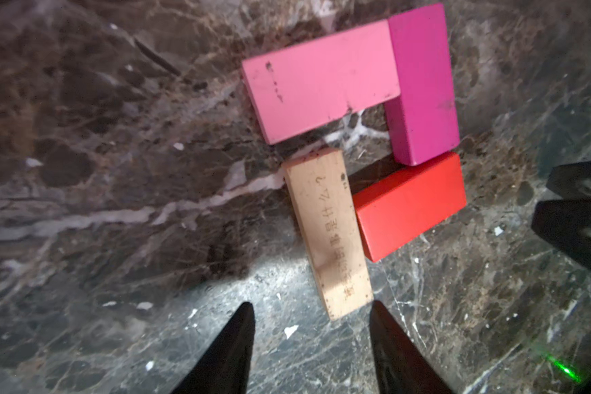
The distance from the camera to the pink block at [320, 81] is 88 millimeters.
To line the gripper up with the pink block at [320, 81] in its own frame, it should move 4 millimeters to the right and 81 millimeters up.
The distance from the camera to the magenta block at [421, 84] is 101 millimeters.
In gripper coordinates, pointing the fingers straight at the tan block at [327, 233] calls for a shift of 8 millimeters to the right and 23 millimeters up.
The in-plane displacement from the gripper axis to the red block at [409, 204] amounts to 49 millimeters to the right and 29 millimeters up.
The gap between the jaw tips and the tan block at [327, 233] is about 32 millimeters.
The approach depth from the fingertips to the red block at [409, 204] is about 33 millimeters.
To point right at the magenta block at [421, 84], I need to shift 50 millimeters to the right and 79 millimeters up.
